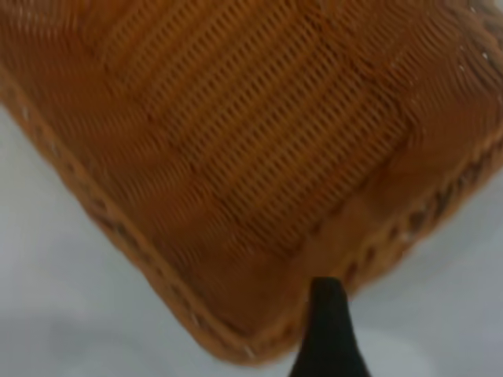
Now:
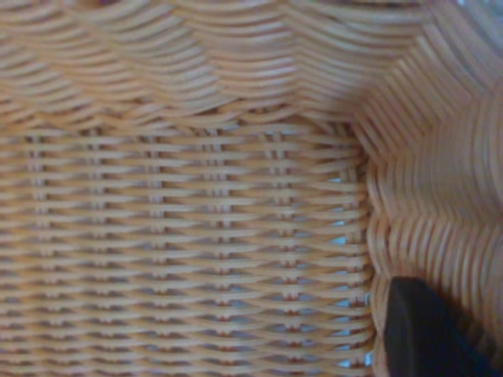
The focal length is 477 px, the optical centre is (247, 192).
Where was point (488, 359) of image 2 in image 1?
on the gripper
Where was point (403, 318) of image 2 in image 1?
on the gripper
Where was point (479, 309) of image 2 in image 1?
on the gripper
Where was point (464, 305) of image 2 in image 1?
on the gripper
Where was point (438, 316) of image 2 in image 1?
on the gripper
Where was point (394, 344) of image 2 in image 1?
on the gripper
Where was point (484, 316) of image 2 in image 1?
on the gripper
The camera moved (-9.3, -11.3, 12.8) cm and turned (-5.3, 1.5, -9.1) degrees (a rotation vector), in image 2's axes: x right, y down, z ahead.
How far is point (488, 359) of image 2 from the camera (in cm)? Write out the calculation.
Same point in image 1: it moves with the camera, so can't triangulate
Depth by eye ≈ 10.1 cm
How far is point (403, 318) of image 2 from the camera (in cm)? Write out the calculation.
Same point in image 1: it moves with the camera, so can't triangulate
Depth by eye ≈ 10.3 cm
